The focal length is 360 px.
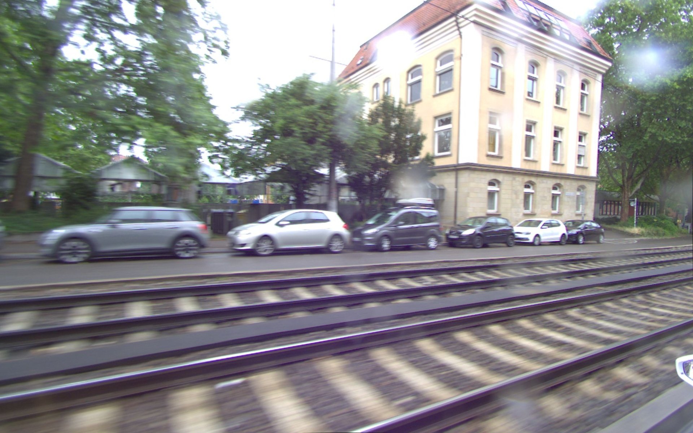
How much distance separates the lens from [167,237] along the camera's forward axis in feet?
32.6

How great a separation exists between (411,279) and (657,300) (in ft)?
15.4

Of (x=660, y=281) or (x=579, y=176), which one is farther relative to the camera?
(x=579, y=176)

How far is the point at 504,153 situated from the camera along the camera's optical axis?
24.7 metres

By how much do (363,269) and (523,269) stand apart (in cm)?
504

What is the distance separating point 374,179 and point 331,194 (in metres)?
2.88

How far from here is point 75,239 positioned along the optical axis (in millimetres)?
8902

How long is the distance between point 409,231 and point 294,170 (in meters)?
6.54

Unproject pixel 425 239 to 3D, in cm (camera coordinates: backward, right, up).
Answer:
(-1488, 318, -80)

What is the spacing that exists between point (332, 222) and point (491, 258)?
5364 millimetres

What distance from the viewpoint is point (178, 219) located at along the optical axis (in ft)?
33.3

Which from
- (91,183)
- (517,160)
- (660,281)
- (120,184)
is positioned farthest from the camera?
(517,160)

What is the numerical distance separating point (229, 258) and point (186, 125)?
683cm

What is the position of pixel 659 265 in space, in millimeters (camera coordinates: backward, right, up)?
(-10610, 9259, -1333)

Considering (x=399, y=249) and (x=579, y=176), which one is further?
(x=579, y=176)

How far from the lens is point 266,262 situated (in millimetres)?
8832

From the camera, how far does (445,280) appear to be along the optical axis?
273 inches

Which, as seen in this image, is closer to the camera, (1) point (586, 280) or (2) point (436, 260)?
(1) point (586, 280)

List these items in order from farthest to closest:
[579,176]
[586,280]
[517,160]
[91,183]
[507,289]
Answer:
[579,176] > [517,160] > [91,183] > [586,280] > [507,289]

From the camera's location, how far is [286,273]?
286 inches

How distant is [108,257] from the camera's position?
30.7 ft

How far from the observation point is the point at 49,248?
8709 mm

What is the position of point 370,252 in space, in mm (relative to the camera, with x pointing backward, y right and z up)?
(-12230, 716, -1096)
